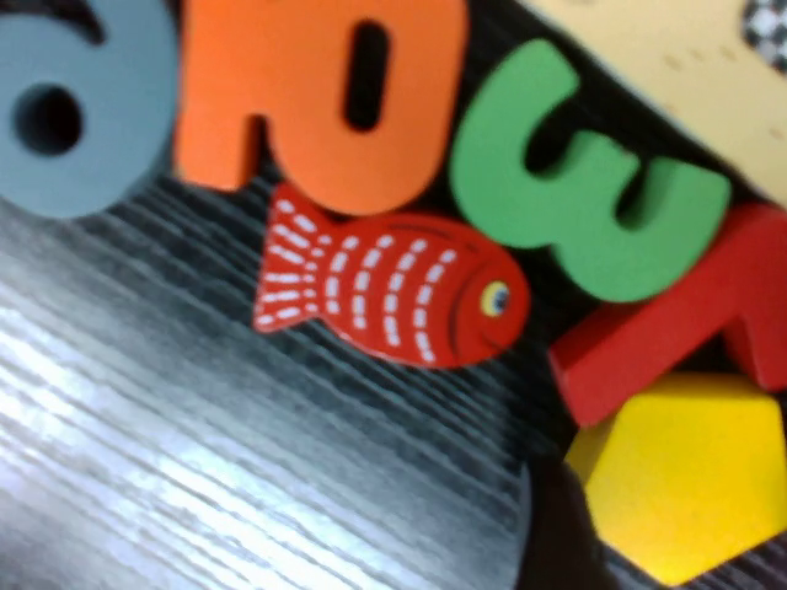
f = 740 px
Question: If the yellow cube at x=684, y=472 were dragged vertically to the bottom of the photo, would the bottom-left quarter contain it?
Answer: No

Question: Drag the yellow cube at x=684, y=472 horizontally toward the nearest side edge of the frame. Which of its sides is at the back, right or left?
Answer: Left

